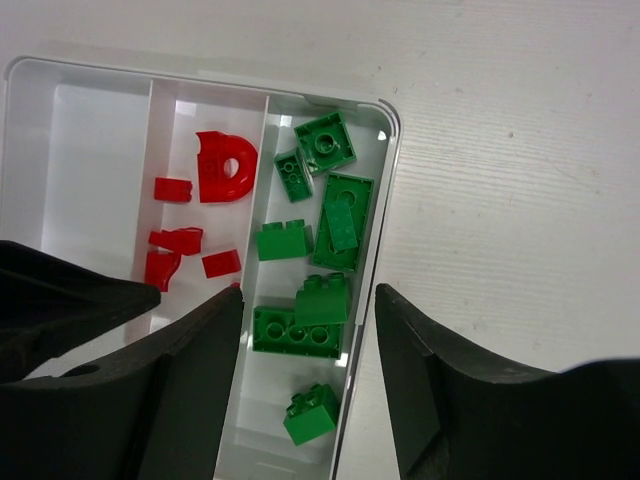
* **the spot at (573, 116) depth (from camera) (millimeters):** 263
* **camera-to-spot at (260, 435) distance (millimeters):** 304
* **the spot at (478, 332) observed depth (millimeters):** 282
